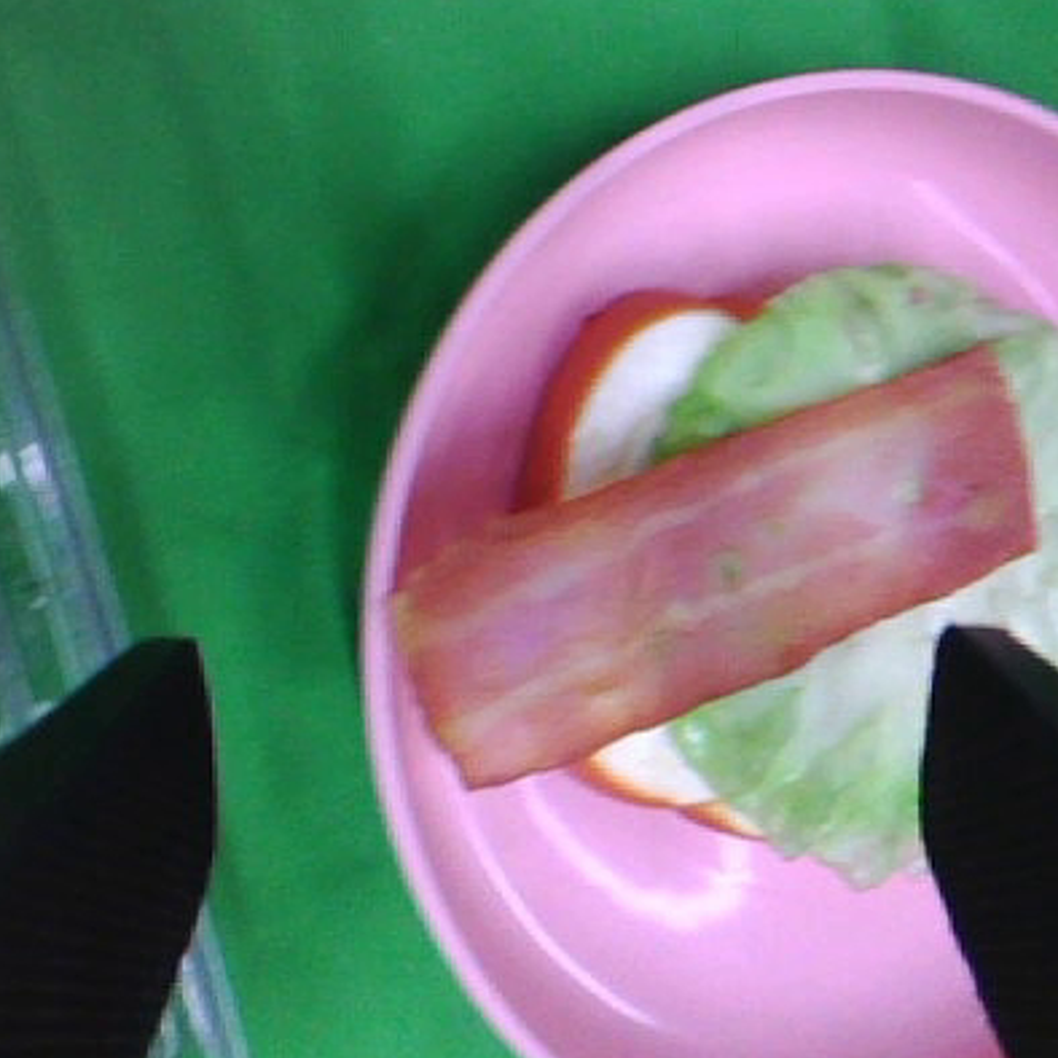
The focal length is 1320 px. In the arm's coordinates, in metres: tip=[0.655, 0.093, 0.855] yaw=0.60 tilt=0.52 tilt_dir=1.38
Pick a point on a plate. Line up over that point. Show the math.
Plate: pixel (632, 941)
Where the gripper would land: (286, 549)
Offset right in the picture ≈ 0.064 m
Offset up in the picture ≈ -0.075 m
Picture right, in the arm's axes = (cos(yaw), sin(yaw)) = (cos(0.60), sin(0.60)) = (0.825, 0.565)
Picture up, in the arm's axes = (-sin(yaw), cos(yaw)) = (-0.565, 0.825)
Move = offset right * picture right + offset up * picture up = 0.064 * (0.825, 0.565) + (-0.075) * (-0.565, 0.825) = (0.095, -0.026) m
New position = tip + move = (0.655, 0.093) + (0.095, -0.026) = (0.750, 0.067) m
Distance to move = sqrt(0.095^2 + (-0.026)^2) = 0.098 m
Already lined up (within 0.02 m)? 0.098 >= 0.02, so no
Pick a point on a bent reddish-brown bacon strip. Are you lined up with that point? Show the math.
Bent reddish-brown bacon strip: pixel (608, 610)
Where the gripper would land: (286, 549)
Offset right in the picture ≈ 0.047 m
Offset up in the picture ≈ -0.008 m
Picture right, in the arm's axes = (cos(yaw), sin(yaw)) = (cos(0.60), sin(0.60)) = (0.825, 0.565)
Picture up, in the arm's axes = (-sin(yaw), cos(yaw)) = (-0.565, 0.825)
Move = offset right * picture right + offset up * picture up = 0.047 * (0.825, 0.565) + (-0.008) * (-0.565, 0.825) = (0.043, 0.020) m
New position = tip + move = (0.655, 0.093) + (0.043, 0.020) = (0.698, 0.113) m
Distance to move = sqrt(0.043^2 + 0.020^2) = 0.047 m
Lined up (within 0.02 m)? 0.047 >= 0.02, so no
